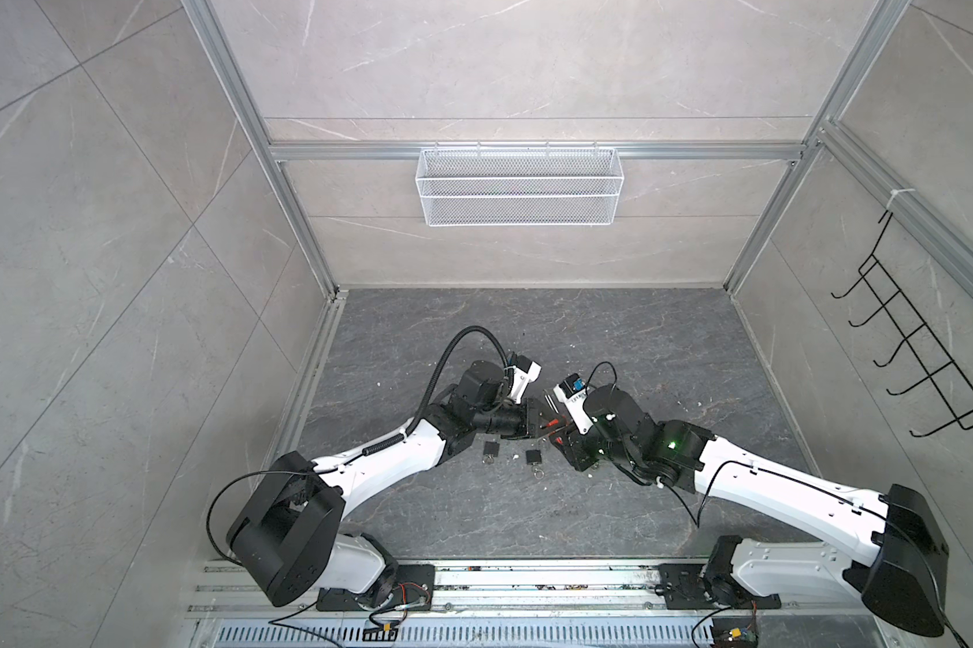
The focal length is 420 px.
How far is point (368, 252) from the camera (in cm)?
116.8
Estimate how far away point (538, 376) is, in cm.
77.2
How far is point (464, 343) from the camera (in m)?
1.11
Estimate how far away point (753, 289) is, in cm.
120.3
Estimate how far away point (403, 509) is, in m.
0.84
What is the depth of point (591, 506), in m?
0.84
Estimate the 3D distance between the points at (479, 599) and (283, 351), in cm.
71.2
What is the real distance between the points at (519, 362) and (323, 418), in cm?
51.7
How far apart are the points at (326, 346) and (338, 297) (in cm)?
18.2
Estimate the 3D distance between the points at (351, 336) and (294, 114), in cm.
53.4
